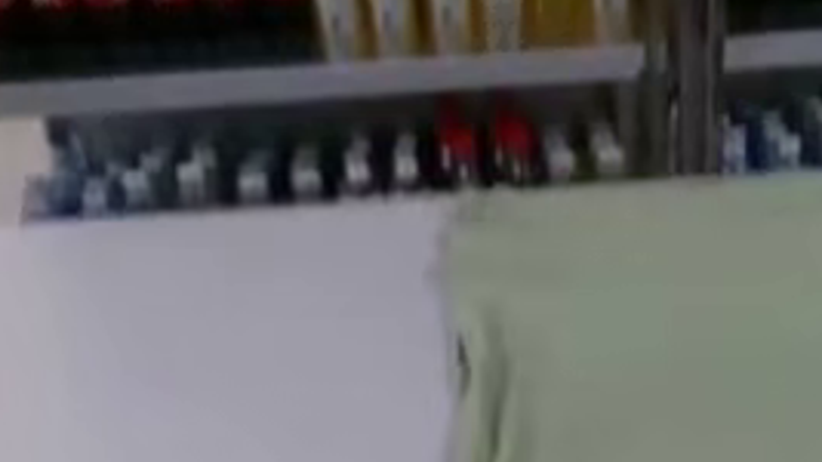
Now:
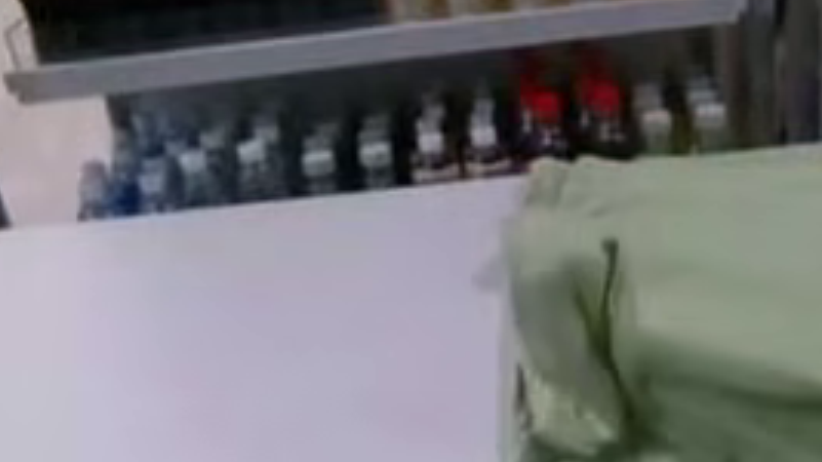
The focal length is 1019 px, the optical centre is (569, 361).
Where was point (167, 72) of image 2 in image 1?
[114, 98]
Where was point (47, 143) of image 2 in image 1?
out of view
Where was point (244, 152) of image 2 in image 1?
[183, 173]
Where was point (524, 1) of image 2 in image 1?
[447, 51]
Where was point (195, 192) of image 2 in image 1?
[137, 206]
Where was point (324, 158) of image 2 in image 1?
[258, 182]
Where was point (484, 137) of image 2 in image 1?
[407, 168]
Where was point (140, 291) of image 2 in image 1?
[154, 266]
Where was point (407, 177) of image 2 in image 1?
[335, 201]
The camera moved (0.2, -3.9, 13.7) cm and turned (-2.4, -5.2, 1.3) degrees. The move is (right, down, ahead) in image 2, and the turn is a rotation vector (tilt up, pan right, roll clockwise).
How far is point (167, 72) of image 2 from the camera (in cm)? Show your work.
Match in image 1: (114, 98)
Lens distortion: small
Without the rotation = (114, 98) rotated by (2.4, 5.2, -1.3) degrees = (210, 71)
Parallax in x = 210 - 167 = 43 px
Pixels from centre = 210 - 569 = -359 px
Depth = (focal length * move right - pixels from centre * move ahead) / parallax = (1019 * 0.2 - (-359) * 13.7) / 43 = (203.8 - (-4918.3)) / 43 = 5122.1 / 43 = 119.1 cm
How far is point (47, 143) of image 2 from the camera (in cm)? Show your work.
Match in image 1: out of view, so can't triangulate
Depth by eye: about 163.3 cm
